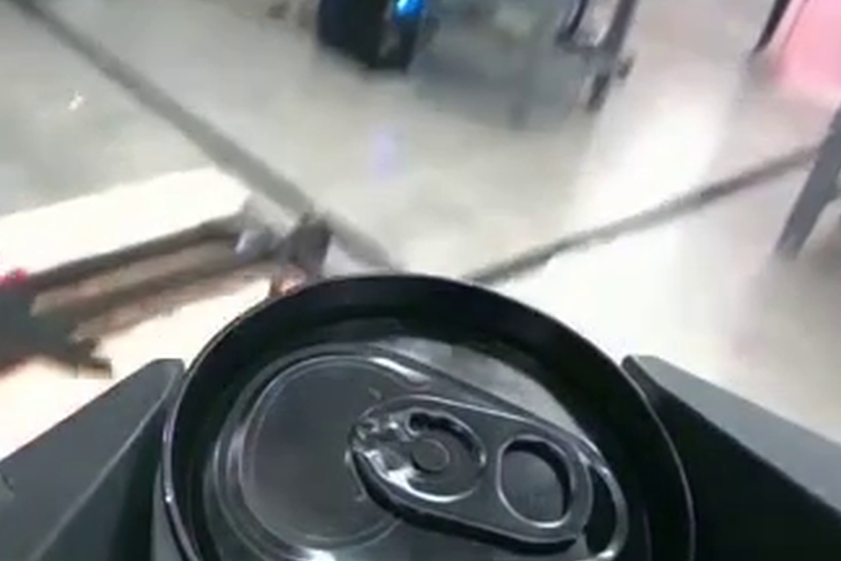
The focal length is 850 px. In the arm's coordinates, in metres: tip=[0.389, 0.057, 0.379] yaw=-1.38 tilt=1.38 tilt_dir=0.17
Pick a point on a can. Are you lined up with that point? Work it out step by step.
Can: at (411, 499)
Spot straight below the gripper: (425, 401)
Offset right in the picture ≈ -0.005 m
Offset up in the picture ≈ -0.026 m
Picture right, in the arm's axes = (cos(yaw), sin(yaw)) = (cos(-1.38), sin(-1.38)) = (0.190, -0.982)
Picture up, in the arm's axes = (-sin(yaw), cos(yaw)) = (0.982, 0.190)
Move = offset right × picture right + offset up × picture up = -0.005 × (0.190, -0.982) + (-0.026) × (0.982, 0.190) = (-0.026, 0.000) m
Target = tip + move = (0.389, 0.057) + (-0.026, 0.000) = (0.363, 0.057) m
Length of the move = √((-0.026)² + 0.000²) = 0.026 m
Lined up (within 0.02 m)? 0.026 ≥ 0.02, so no
